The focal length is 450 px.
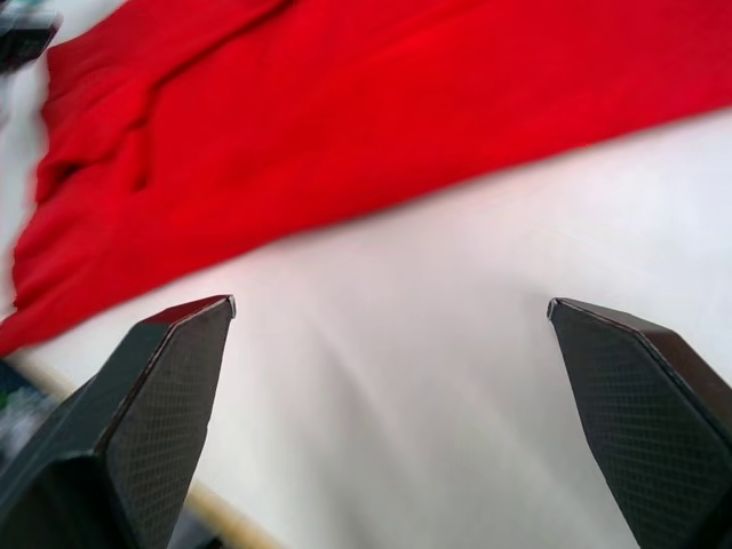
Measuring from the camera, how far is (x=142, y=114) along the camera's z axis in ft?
0.834

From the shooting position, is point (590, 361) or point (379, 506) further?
point (379, 506)

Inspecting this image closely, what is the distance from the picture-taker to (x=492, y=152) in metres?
0.135

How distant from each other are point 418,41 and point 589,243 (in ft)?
0.307

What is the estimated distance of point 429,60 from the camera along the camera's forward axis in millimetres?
152

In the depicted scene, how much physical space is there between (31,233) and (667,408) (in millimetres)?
337

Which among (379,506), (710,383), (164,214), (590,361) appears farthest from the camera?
(164,214)

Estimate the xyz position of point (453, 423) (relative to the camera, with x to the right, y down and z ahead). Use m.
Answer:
(0.024, 0.042, 0.122)

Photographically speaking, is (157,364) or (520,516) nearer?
(157,364)

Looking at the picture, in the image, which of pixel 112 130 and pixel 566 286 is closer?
pixel 566 286

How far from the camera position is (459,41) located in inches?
5.77

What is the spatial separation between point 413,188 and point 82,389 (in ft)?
0.362

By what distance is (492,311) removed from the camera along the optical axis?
12.2cm

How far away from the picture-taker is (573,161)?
11.7 centimetres

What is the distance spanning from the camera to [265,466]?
6.19 inches

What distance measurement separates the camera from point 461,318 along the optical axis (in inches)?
5.01

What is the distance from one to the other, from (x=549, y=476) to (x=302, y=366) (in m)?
0.086

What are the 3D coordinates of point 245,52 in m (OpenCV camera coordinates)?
(-0.059, -0.107, 0.217)

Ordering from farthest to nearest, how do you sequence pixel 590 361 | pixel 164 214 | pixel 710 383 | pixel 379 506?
pixel 164 214, pixel 379 506, pixel 590 361, pixel 710 383

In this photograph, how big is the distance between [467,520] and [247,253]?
5.00 inches

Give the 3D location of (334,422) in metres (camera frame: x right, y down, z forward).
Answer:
(-0.010, 0.049, 0.145)

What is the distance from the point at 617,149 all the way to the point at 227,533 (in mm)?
170

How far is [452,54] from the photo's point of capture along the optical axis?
0.147 meters
